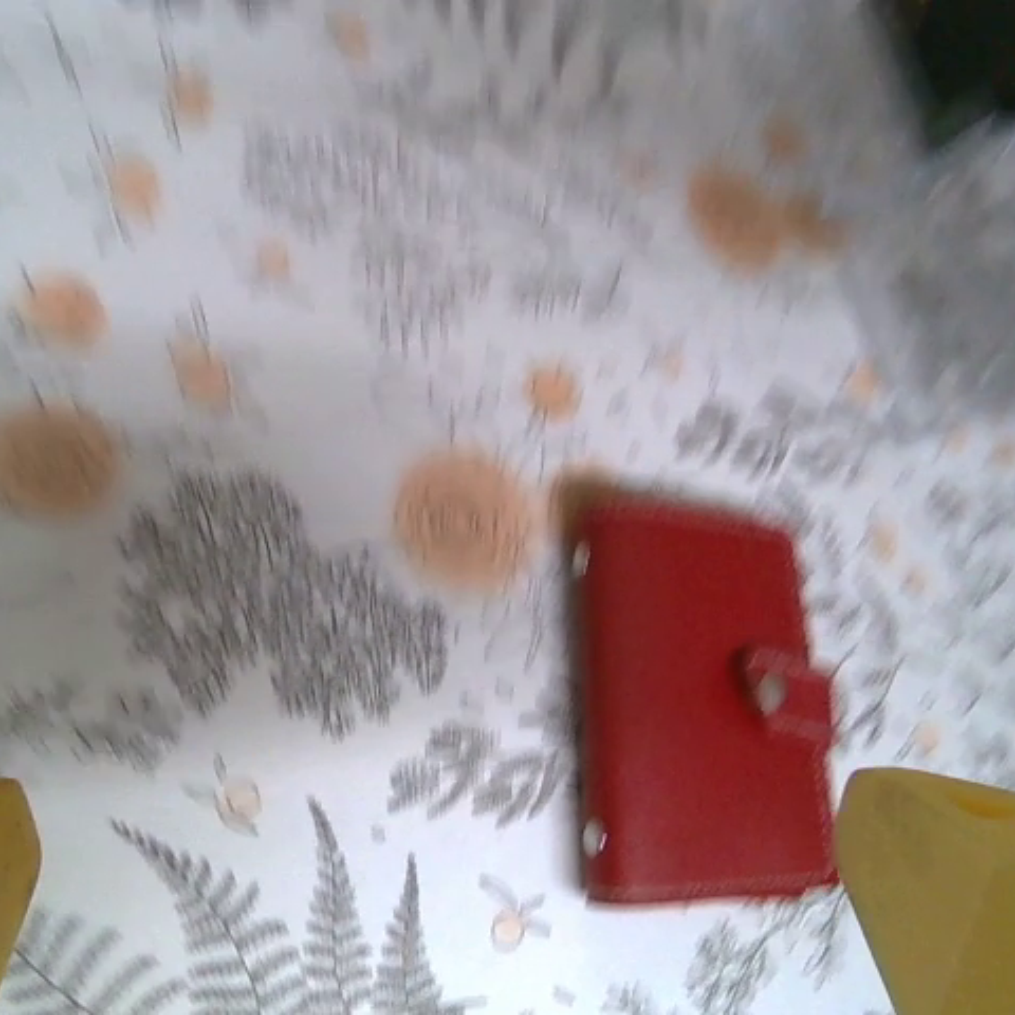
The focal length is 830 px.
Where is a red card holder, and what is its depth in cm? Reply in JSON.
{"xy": [705, 698], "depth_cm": 22.0}
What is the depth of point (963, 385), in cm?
33.1
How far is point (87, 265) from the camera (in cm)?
21.0
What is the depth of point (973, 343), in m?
0.342
